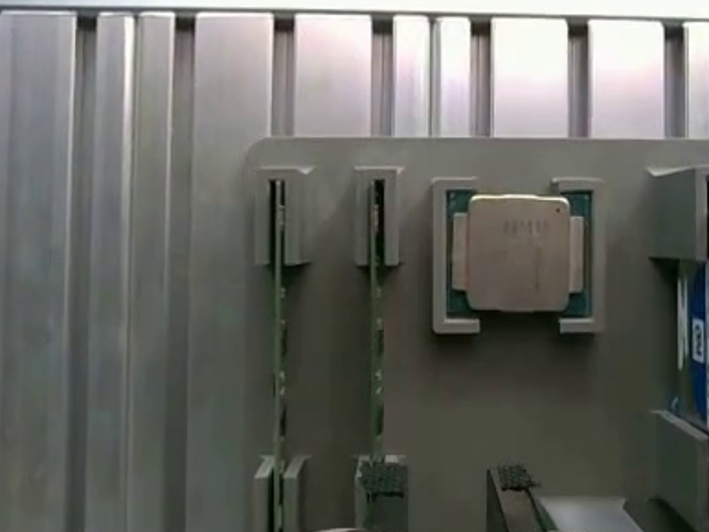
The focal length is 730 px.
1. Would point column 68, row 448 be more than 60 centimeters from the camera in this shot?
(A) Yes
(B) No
B
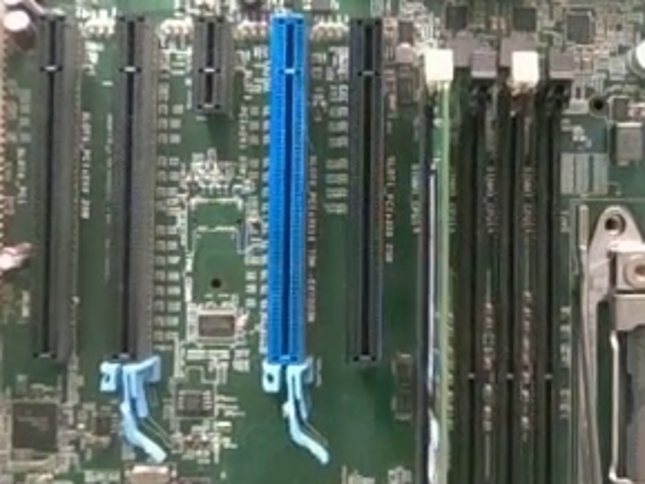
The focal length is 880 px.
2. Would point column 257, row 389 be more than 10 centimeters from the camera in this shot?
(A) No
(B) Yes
B
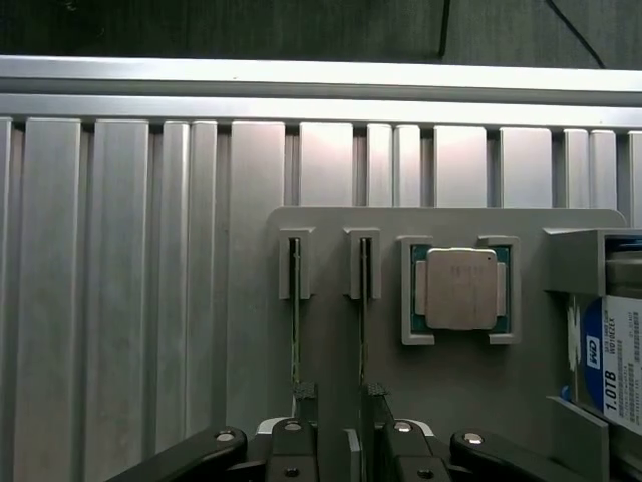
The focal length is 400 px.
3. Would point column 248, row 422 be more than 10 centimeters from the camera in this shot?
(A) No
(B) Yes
B
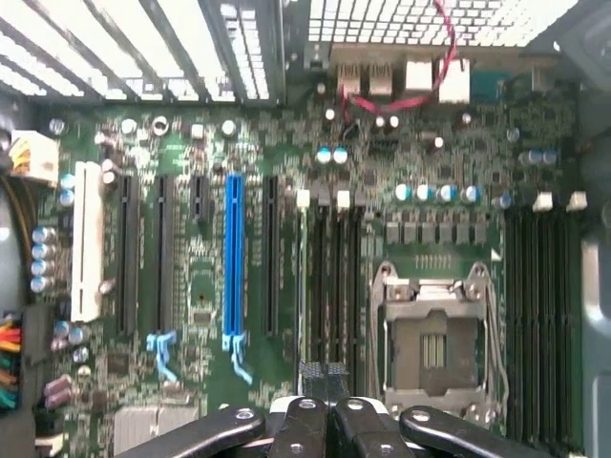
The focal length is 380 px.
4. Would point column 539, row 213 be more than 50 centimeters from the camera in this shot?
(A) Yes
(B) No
B
